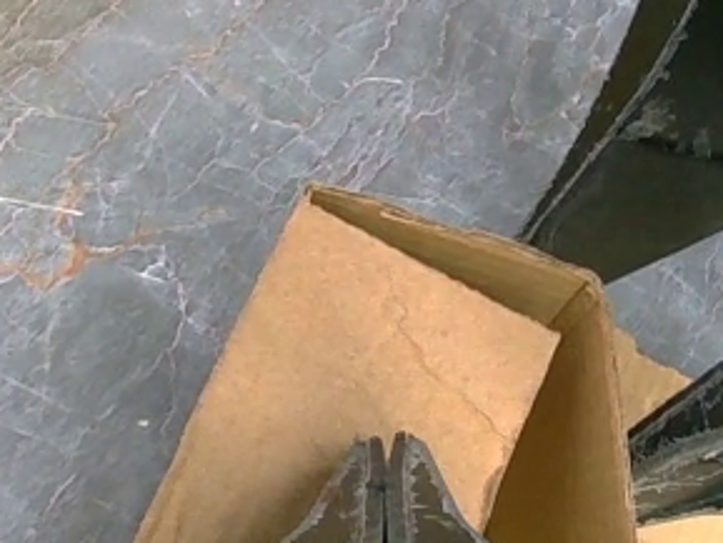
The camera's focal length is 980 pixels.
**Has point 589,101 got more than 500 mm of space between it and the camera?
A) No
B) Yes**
A

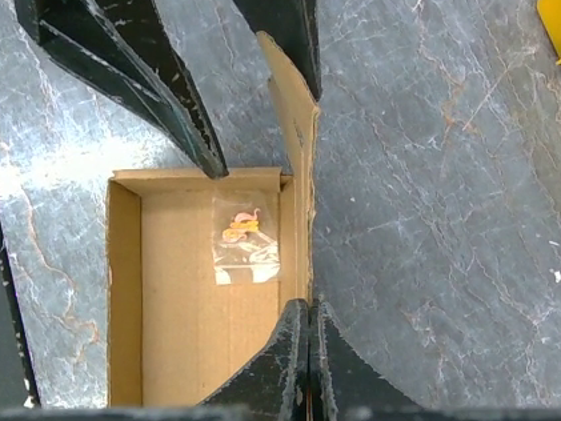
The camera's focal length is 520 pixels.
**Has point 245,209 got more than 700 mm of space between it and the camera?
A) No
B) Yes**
A

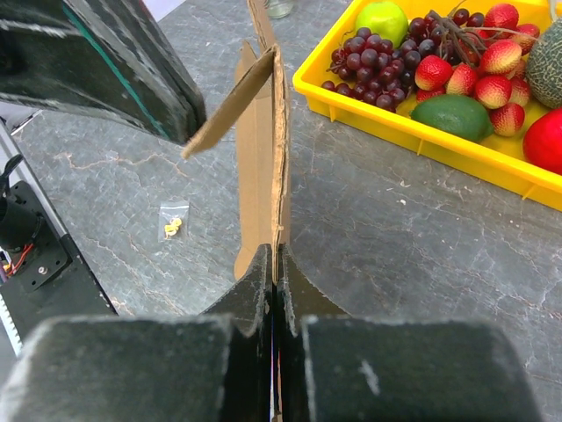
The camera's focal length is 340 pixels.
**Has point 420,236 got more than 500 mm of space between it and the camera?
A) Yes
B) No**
B

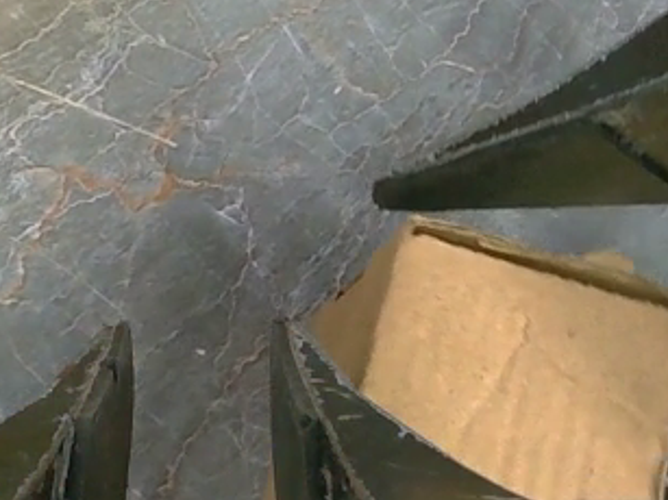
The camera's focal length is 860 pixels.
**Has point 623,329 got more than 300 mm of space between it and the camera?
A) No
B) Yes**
A

